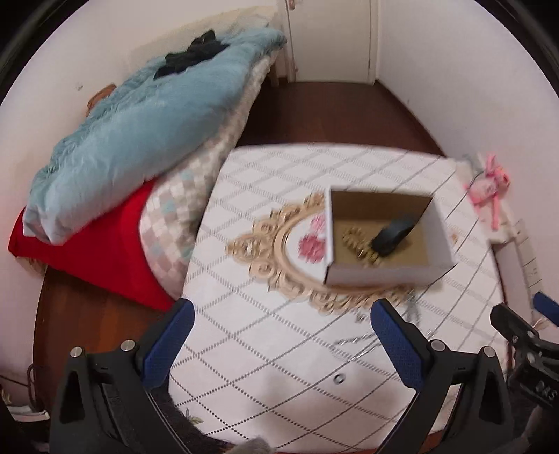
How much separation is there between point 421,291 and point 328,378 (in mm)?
182

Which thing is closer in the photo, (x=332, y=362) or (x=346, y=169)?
(x=332, y=362)

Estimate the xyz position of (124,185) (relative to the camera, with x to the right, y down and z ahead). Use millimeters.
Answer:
(-297, -98, 320)

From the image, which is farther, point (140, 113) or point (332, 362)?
point (140, 113)

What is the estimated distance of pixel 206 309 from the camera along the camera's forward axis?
0.286 metres

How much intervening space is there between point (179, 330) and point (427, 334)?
0.307 metres

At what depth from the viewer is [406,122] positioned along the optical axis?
128.3 centimetres

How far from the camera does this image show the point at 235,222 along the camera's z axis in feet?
1.187

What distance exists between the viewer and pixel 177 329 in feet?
0.275

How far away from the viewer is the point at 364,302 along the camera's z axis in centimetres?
27.0

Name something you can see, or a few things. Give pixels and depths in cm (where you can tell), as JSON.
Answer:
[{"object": "white patterned table", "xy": [273, 349], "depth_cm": 25.0}, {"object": "open cardboard box", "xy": [383, 271], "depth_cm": 23.3}, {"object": "pink plush toy", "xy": [487, 189]}, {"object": "wooden bead bracelet", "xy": [358, 243]}, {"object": "black band", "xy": [393, 235]}, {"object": "blue duvet", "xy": [140, 133], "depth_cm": 32.8}]

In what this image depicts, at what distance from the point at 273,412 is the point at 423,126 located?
1666 mm

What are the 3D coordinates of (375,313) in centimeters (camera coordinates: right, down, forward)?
(5.0, 4.0, 10.1)

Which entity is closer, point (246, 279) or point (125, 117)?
point (246, 279)

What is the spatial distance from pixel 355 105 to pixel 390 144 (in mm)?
579

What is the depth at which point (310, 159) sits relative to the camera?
42.9cm

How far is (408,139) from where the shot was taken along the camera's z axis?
45.80 inches

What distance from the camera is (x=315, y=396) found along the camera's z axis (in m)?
0.211
